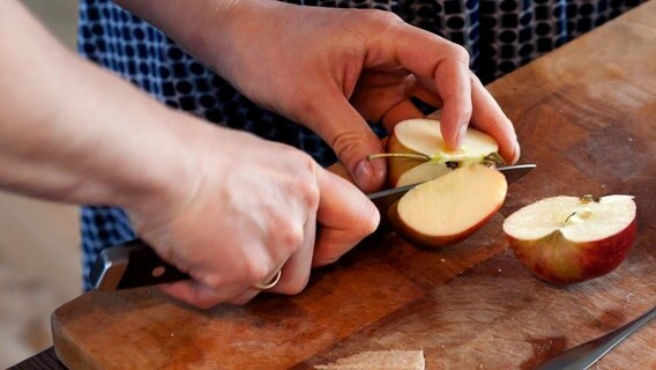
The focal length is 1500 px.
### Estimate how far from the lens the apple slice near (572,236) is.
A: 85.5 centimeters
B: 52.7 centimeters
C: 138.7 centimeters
A: 85.5 centimeters

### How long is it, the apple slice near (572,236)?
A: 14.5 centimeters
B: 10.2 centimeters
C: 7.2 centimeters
C: 7.2 centimeters

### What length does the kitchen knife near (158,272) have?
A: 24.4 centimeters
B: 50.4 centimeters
A: 24.4 centimeters

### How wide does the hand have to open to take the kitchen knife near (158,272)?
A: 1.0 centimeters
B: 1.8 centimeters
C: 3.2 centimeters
C: 3.2 centimeters

